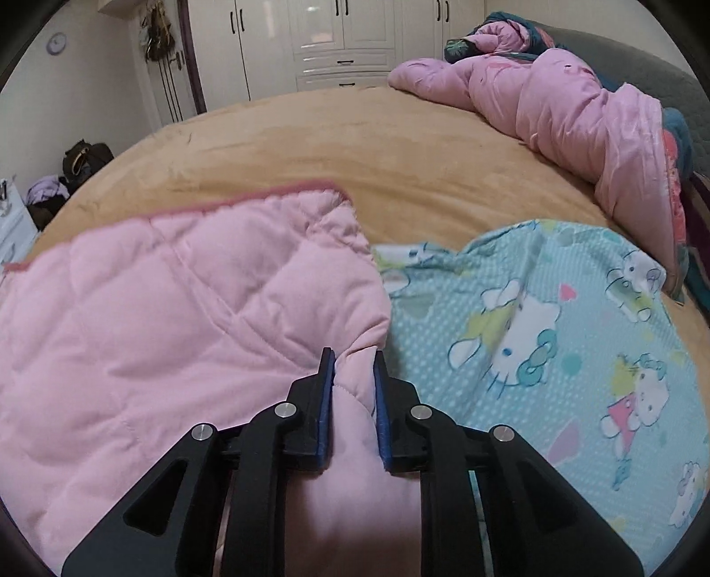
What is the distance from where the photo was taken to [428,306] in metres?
0.19

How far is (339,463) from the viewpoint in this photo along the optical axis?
0.06m

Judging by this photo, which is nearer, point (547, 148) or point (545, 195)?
point (545, 195)

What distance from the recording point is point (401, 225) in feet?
0.84

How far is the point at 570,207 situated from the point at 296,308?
413 millimetres

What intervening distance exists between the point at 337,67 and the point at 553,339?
2.23 m

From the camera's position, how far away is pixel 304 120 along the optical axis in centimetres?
59.1

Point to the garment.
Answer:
[178, 320]

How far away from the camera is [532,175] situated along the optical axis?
1.180ft

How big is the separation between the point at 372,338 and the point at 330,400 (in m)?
0.04

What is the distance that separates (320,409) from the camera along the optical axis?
7.5cm

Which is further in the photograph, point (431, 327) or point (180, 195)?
point (180, 195)

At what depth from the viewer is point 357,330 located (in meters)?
0.12

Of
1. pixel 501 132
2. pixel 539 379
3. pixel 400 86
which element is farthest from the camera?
pixel 400 86

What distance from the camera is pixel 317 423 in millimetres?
70

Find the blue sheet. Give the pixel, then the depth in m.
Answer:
(555, 355), 0.155 m

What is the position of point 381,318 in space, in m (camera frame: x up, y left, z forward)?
(-0.012, -0.013, 0.124)

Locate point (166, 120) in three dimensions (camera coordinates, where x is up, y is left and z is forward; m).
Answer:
(1.791, 1.958, 1.907)

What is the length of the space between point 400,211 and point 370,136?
0.928 ft
